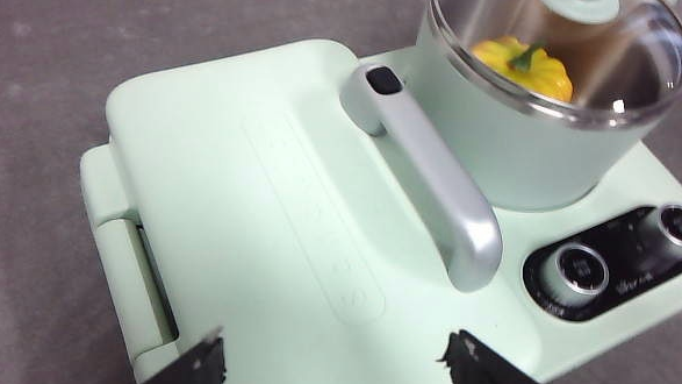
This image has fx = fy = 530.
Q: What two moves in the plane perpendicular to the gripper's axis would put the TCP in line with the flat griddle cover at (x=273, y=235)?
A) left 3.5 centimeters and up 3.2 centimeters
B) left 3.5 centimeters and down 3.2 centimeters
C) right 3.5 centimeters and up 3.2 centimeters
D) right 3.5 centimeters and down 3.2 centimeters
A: B) left 3.5 centimeters and down 3.2 centimeters
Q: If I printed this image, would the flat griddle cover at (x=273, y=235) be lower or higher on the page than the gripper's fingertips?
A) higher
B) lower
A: A) higher
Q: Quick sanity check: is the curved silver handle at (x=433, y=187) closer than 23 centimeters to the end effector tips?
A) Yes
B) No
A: A) Yes
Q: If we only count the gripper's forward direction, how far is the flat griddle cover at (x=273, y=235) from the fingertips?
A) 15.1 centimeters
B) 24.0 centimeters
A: A) 15.1 centimeters
